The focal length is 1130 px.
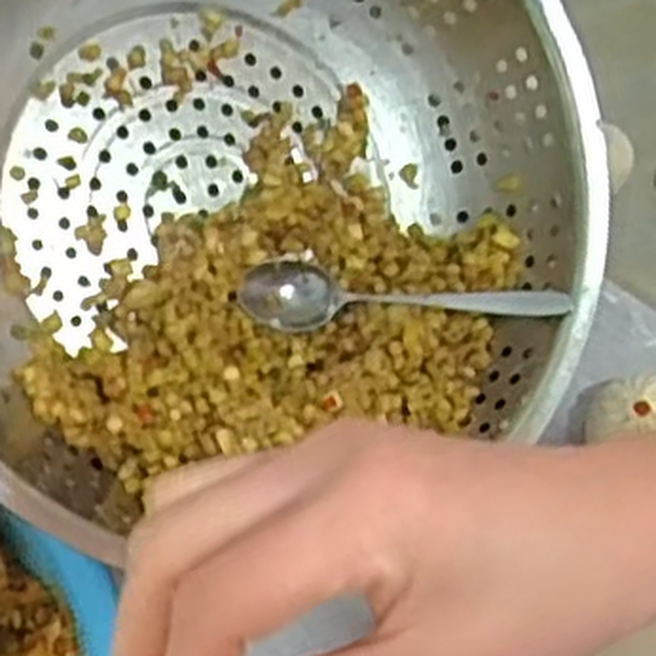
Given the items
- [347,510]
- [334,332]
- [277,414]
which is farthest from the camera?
[334,332]

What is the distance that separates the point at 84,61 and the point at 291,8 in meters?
0.13

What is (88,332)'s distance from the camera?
644 millimetres

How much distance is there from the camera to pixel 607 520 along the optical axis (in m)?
0.26

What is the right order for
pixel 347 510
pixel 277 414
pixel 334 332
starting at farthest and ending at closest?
pixel 334 332 > pixel 277 414 > pixel 347 510

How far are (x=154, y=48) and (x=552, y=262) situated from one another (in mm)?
264

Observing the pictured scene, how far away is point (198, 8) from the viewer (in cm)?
68.0

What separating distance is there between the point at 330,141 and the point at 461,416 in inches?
7.50

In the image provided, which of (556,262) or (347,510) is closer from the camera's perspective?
(347,510)

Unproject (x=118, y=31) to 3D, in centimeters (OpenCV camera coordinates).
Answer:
(-12.0, -16.9, 65.9)

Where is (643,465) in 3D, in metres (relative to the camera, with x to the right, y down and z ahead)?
(0.076, 0.033, 0.270)

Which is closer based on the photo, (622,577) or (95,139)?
(622,577)

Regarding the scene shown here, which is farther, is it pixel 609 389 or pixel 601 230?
pixel 609 389

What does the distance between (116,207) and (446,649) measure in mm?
451

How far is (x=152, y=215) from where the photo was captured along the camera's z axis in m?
0.66

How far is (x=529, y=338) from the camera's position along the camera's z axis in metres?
0.67

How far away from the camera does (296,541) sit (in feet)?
0.79

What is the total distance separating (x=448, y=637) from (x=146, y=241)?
44.4cm

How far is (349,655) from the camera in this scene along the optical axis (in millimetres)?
256

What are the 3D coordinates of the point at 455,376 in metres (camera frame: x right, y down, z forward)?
(0.075, 0.028, 0.660)

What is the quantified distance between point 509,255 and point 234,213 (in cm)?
16.7

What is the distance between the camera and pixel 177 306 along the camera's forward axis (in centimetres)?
64.4

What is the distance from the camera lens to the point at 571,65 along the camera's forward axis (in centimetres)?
65.0
